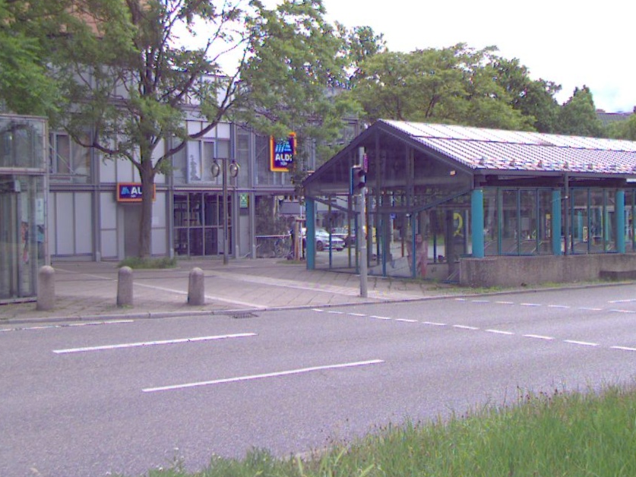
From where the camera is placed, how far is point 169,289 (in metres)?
16.4

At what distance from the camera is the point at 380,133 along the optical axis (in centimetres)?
2391

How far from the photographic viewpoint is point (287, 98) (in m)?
26.4

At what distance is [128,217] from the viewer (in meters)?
31.7

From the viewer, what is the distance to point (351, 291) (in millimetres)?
17152

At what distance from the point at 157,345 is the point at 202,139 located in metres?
24.9

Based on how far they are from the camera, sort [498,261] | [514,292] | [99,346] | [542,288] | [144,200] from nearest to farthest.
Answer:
[99,346], [514,292], [542,288], [498,261], [144,200]

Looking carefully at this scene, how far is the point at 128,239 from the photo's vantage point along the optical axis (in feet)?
104

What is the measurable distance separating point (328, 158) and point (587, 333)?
48.3 ft

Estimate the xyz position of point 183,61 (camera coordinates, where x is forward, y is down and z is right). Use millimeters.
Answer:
(24012, -5533, -4399)

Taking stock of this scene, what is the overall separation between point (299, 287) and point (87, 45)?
35.3 ft

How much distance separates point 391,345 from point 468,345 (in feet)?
3.10

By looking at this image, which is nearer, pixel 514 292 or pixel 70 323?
pixel 70 323

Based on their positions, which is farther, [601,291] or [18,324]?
[601,291]

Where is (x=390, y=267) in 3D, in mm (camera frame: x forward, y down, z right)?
(22680, 833, 2166)

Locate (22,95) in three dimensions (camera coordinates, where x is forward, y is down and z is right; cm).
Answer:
(1703, -321, -689)

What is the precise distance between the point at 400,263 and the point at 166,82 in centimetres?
1072

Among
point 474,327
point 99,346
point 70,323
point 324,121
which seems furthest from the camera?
point 324,121

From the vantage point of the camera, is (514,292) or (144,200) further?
(144,200)

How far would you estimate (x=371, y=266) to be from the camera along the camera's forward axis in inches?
921

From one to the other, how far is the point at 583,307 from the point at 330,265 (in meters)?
11.3

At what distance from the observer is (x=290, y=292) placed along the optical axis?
1646cm

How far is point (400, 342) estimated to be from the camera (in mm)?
9706
